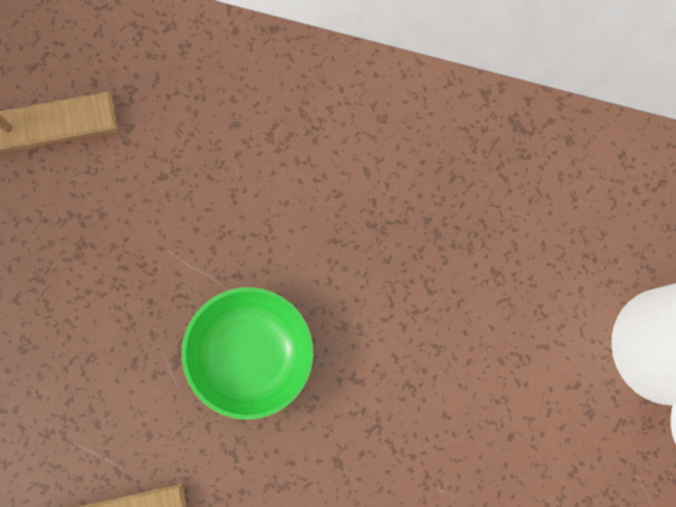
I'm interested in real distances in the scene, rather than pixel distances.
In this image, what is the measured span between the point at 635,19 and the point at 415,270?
1240mm

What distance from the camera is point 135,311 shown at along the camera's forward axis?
0.622 m

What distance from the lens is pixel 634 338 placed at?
0.607 metres

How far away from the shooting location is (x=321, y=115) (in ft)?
2.152

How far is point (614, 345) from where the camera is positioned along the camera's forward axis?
0.641m

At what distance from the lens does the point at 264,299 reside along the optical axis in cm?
61.2

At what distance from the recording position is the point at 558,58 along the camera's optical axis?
1.635m

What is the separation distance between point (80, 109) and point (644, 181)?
0.445 m

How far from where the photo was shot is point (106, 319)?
2.033ft

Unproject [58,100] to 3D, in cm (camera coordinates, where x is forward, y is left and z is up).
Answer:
(63.1, 21.3, 11.7)

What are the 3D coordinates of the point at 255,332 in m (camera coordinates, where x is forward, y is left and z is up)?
(0.623, 0.062, -0.059)

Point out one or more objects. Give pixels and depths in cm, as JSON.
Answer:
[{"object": "bowl", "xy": [247, 353], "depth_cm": 62.0}]

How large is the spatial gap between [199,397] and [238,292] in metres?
0.080

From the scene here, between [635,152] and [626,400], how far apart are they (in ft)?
0.644

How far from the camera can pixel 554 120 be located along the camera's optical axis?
0.670m
